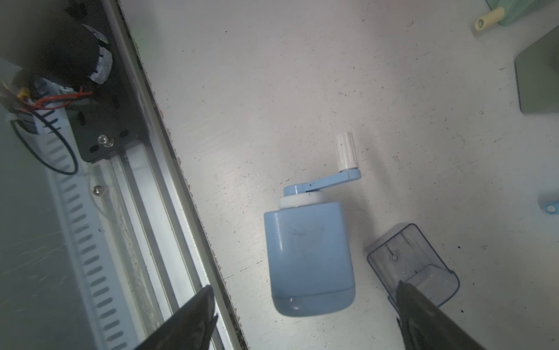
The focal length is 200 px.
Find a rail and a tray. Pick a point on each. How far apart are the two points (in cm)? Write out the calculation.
Rail: pixel (157, 212), depth: about 20.6 cm
Tray: pixel (406, 257), depth: about 19.0 cm
Gap across the image: about 25.5 cm
Depth gap = 20.6 - 19.0 = 1.6 cm
Straight-line distance = sqrt(gap across the image^2 + depth gap^2) = sqrt(25.5^2 + 1.6^2) = 25.6 cm
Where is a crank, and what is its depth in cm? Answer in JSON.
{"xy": [332, 180], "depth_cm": 13.4}
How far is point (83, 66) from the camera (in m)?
0.191
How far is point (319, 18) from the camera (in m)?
0.214
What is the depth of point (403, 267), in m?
0.190
